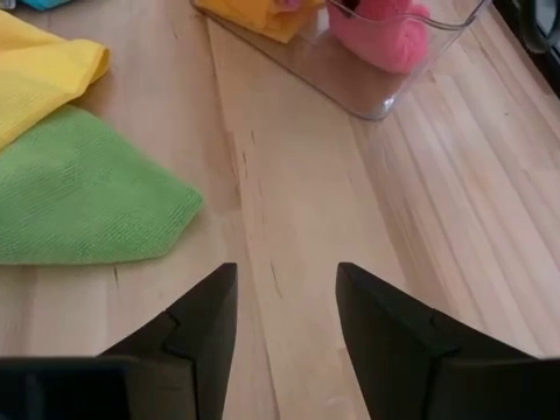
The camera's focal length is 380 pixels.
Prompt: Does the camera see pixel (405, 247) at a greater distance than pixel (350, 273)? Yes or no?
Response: yes

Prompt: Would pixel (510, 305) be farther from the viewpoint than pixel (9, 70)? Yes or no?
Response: yes

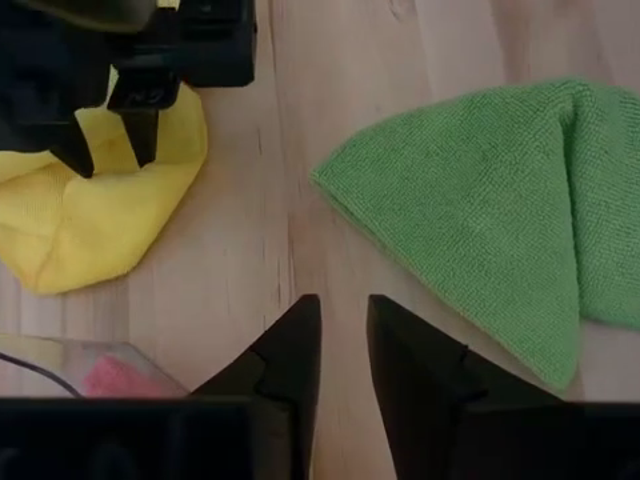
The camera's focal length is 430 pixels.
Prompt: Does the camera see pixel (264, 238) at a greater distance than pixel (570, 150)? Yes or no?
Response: yes

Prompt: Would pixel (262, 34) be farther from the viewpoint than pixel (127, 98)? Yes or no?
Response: yes

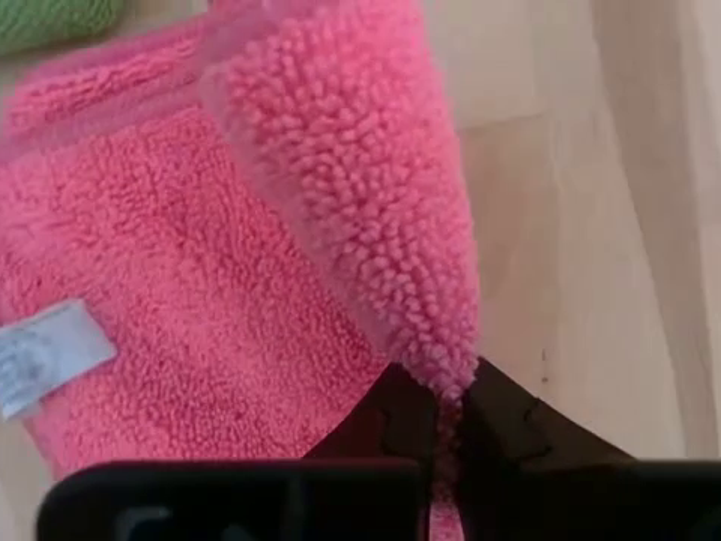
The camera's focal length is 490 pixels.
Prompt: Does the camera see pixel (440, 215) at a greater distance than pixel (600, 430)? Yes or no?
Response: no

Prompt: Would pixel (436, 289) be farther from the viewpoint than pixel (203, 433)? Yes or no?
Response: no

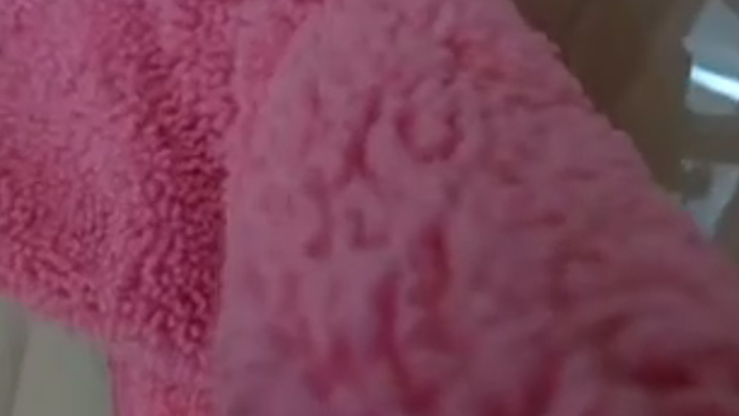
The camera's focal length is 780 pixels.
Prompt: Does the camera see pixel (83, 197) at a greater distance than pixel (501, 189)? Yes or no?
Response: yes

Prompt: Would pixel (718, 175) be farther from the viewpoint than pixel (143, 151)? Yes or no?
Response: yes

